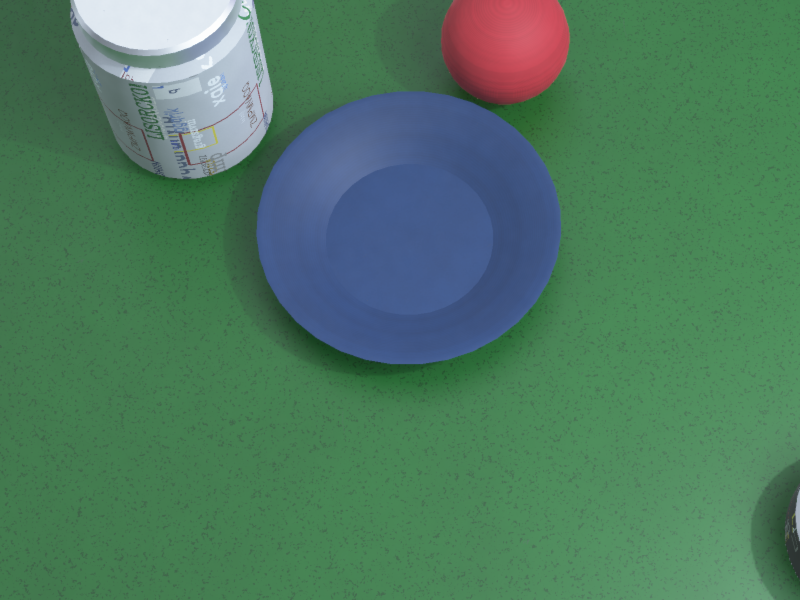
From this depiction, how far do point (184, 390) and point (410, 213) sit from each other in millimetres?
147

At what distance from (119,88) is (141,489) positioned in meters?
0.19

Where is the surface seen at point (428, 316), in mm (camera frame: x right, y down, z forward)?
(14, 8, 798)

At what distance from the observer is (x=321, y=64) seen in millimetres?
866

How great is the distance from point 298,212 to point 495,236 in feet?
0.33

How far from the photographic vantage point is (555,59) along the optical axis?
811 millimetres

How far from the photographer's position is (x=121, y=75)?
2.454 feet

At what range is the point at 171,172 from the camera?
0.83 metres

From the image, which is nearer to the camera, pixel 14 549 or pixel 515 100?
pixel 14 549

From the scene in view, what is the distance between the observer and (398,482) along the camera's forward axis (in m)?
0.77

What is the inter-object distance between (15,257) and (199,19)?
0.17 metres

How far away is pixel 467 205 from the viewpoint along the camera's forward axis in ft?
2.70

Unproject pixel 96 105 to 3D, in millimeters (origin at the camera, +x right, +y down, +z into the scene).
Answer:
(-164, -105, 860)

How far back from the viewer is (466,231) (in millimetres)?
818

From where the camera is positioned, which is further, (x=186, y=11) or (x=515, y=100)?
(x=515, y=100)

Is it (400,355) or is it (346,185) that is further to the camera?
(346,185)

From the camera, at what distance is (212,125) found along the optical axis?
792 millimetres
